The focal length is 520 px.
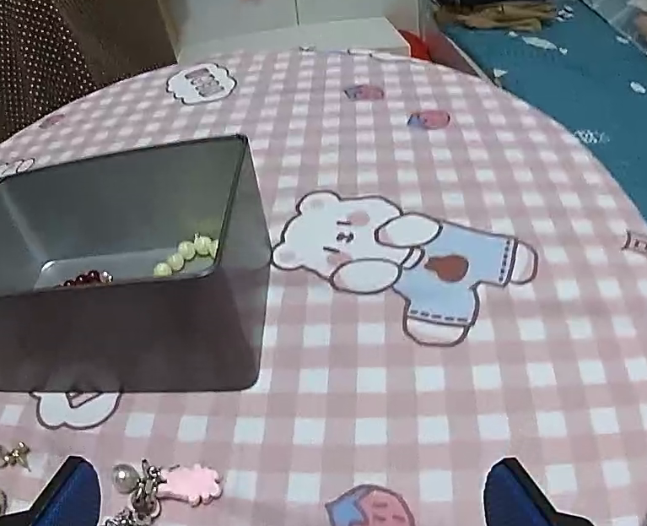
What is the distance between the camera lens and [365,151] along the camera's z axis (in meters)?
0.34

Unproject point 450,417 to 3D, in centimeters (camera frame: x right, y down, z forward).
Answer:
(5.0, 5.9, 19.3)

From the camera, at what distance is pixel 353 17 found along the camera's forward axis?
1488 mm

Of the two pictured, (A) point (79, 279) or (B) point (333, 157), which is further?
(B) point (333, 157)

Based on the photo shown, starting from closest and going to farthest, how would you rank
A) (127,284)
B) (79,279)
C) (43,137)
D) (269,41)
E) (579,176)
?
(127,284)
(79,279)
(579,176)
(43,137)
(269,41)

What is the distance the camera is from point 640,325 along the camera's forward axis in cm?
21.4

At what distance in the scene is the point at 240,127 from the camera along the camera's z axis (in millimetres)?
378

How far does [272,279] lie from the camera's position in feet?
0.85

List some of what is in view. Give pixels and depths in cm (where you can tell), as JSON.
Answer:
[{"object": "tin", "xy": [121, 339], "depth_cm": 18.9}, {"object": "dark red bead bracelet", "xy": [87, 280]}, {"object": "brown spotted bag", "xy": [11, 52], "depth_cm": 70.5}]

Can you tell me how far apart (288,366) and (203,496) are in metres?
0.07

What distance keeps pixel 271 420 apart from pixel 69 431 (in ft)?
0.30

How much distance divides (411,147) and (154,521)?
267 millimetres

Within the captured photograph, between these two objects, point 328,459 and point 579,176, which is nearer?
point 328,459

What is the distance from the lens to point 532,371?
0.670ft

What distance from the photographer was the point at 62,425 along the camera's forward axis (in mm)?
205

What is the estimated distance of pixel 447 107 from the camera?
14.64 inches

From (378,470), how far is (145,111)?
1.205 ft

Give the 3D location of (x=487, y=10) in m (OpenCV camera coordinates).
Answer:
(0.436, -0.673, 1.217)
